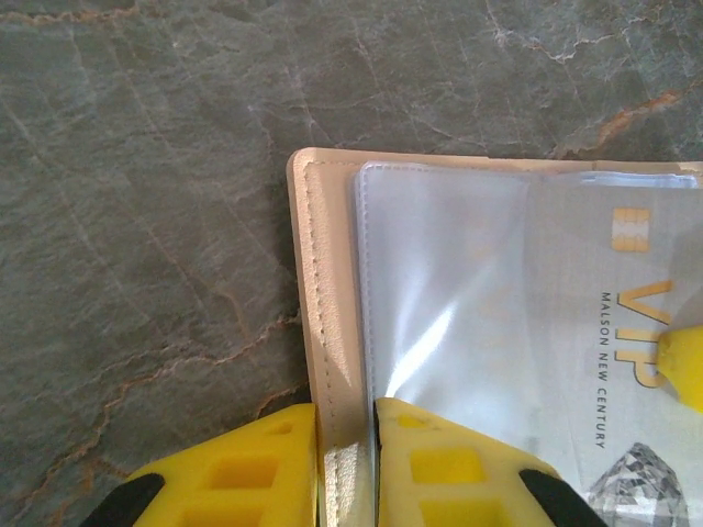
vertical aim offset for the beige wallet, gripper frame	Up by 4.8 cm.
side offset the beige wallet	Left by 0.7 cm.
